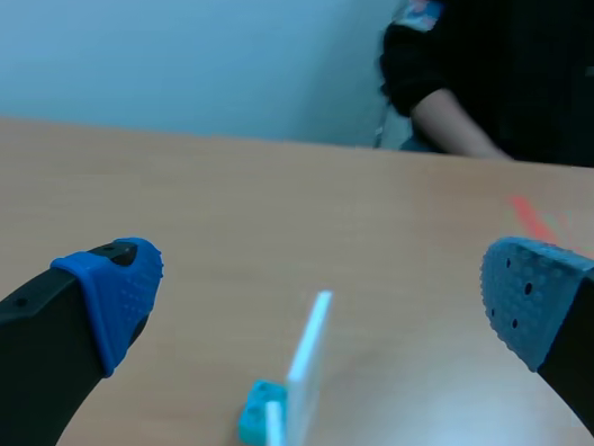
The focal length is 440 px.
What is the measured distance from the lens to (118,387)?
27.5cm

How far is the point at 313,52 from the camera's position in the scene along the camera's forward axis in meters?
0.822

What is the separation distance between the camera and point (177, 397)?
274 millimetres

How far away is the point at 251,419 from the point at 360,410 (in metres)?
0.074

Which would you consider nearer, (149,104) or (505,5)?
(505,5)

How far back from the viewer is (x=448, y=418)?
0.282 m

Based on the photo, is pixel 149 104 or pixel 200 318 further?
pixel 149 104

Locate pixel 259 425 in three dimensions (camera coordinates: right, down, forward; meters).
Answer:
(-0.021, 0.115, 0.247)

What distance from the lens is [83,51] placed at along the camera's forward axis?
706mm

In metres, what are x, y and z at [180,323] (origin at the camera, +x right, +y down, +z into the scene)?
(-0.085, 0.074, 0.320)

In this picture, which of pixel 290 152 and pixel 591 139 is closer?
pixel 290 152

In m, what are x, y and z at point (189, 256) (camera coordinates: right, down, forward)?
(-0.093, 0.029, 0.380)

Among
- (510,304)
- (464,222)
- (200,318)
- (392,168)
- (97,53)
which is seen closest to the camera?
(510,304)

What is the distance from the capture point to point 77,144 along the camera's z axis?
515mm

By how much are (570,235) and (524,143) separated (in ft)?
1.034

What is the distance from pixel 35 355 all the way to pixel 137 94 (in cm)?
77.7

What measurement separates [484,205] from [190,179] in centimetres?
32.3

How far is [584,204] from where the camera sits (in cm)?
51.6

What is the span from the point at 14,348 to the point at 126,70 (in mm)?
768

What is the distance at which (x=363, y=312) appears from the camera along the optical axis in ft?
1.142

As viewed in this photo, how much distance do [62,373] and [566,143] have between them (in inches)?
31.80

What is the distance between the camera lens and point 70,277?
0.269 feet

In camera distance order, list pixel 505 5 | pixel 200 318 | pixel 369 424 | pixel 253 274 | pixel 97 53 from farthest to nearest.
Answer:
pixel 97 53, pixel 505 5, pixel 253 274, pixel 200 318, pixel 369 424
